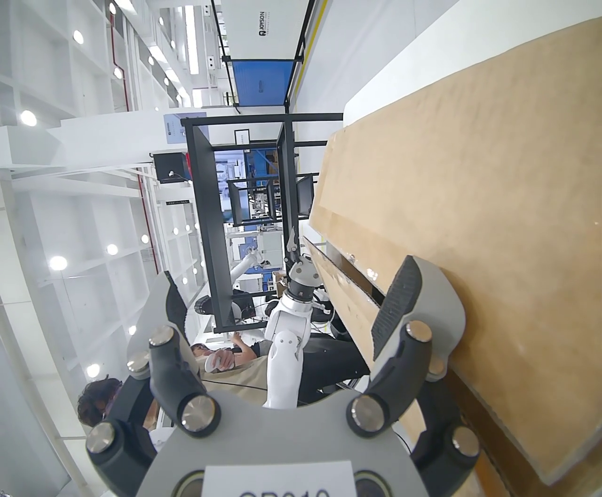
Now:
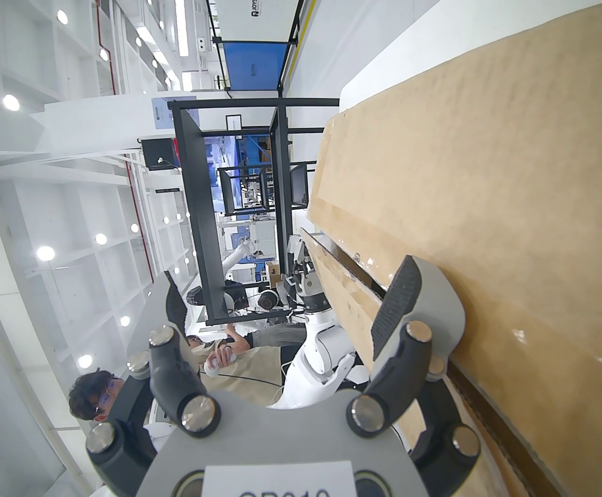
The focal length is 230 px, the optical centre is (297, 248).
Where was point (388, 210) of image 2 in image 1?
[383, 217]
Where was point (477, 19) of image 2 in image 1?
[468, 39]
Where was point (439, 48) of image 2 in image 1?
[434, 67]
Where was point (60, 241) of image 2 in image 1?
[72, 251]
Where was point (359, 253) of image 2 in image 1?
[355, 255]
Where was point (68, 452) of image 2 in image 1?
[74, 463]
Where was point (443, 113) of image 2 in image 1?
[425, 133]
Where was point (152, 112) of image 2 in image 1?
[163, 128]
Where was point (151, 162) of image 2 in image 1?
[162, 175]
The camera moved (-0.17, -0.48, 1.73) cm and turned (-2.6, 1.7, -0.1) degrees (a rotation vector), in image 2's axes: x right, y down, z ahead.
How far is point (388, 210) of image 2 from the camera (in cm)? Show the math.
In image 1: (383, 217)
Lens distortion: small
Without the rotation = (383, 217) rotated by (2.6, -1.7, 0.1) degrees = (376, 207)
Parallax in x = 376 − 388 = -12 px
Pixels from centre = 376 − 297 = 79 px
Depth = (focal length × move right − pixels from centre × move ahead) / parallax = (230 × (-0.17) − 79 × 1.73) / (-12) = (-39.1 − 136.67) / (-12) = -175.77 / (-12) = 14.6 cm
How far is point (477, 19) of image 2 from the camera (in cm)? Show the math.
In image 1: (468, 39)
Lens distortion: too large to triangulate
Depth ≈ 21.9 cm
